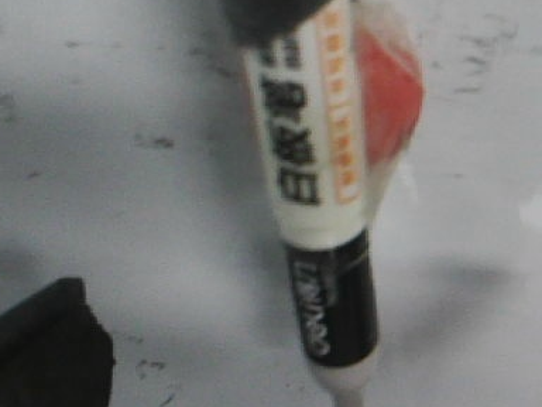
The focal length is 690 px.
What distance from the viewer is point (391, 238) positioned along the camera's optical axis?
0.142 m

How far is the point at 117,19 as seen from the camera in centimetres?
11.7

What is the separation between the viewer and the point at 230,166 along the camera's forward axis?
0.439 ft

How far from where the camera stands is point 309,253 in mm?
108

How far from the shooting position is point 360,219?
10.7cm

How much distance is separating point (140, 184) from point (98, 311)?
1.56 inches

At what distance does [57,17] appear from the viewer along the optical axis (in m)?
0.119

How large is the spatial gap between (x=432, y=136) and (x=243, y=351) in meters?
0.074

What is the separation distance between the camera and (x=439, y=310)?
0.507 ft

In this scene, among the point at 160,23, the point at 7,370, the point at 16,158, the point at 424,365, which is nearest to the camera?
the point at 7,370

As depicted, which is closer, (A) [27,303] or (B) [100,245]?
(A) [27,303]

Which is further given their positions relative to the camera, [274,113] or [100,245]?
[100,245]

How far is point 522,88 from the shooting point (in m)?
0.117

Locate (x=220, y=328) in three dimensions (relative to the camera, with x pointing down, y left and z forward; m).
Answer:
(0.029, 0.011, 0.164)

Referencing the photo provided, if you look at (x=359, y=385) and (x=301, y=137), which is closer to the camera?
(x=301, y=137)

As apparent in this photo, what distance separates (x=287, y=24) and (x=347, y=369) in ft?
0.214

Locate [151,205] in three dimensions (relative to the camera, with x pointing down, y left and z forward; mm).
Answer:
(0, 24, 142)

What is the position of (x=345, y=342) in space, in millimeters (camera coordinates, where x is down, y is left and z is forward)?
(24, -13, 120)

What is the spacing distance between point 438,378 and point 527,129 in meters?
0.074

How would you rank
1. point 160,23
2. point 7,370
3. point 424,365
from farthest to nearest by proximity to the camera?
point 424,365 > point 160,23 > point 7,370

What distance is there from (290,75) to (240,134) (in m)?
0.041

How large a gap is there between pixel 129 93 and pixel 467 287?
0.267 feet

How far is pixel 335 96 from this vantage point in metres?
0.093
